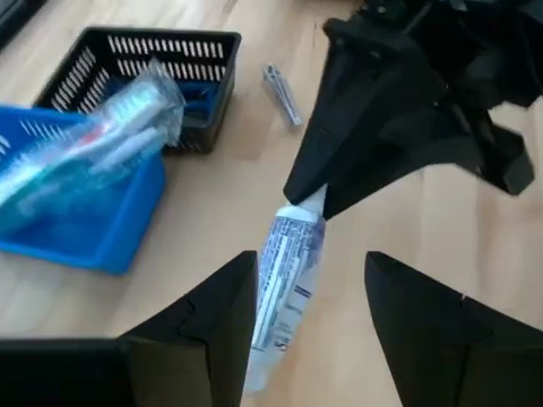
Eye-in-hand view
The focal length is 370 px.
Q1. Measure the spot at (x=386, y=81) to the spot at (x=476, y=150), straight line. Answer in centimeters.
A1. The segment joining the spot at (x=386, y=81) and the spot at (x=476, y=150) has a length of 6 centimeters.

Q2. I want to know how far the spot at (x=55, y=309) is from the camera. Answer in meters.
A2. The distance between the lens and the spot at (x=55, y=309) is 0.27 meters.

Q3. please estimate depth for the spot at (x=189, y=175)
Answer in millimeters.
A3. The spot at (x=189, y=175) has a depth from the camera of 318 millimeters.

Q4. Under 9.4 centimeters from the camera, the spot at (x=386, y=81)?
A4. No

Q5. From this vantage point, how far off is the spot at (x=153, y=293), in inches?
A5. Relative to the camera, the spot at (x=153, y=293) sits at a depth of 11 inches.

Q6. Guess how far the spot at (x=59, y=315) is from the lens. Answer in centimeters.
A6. The estimated depth of the spot at (x=59, y=315) from the camera is 26 centimeters.

